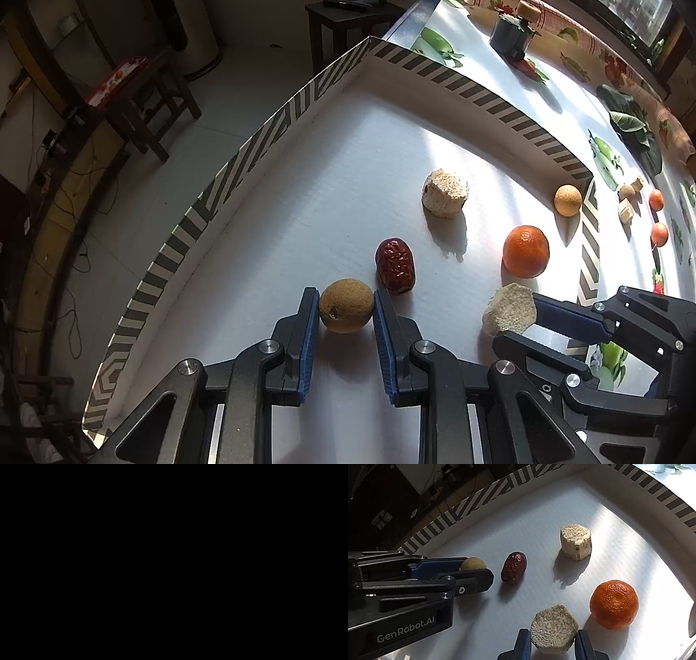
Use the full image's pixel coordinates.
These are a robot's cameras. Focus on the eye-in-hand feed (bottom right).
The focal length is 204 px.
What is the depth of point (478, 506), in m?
0.203
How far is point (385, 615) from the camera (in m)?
0.063
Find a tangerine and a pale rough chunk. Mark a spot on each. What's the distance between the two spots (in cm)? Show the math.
Tangerine: at (614, 604), depth ≈ 12.1 cm
Pale rough chunk: at (554, 629), depth ≈ 11.9 cm
Offset in the image plane ≈ 4.0 cm
Depth offset = 12.1 - 11.9 = 0.2 cm
Total distance = sqrt(offset in the image plane^2 + depth offset^2) = sqrt(4.0^2 + 0.2^2) = 4.0 cm
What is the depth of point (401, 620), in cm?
7.0
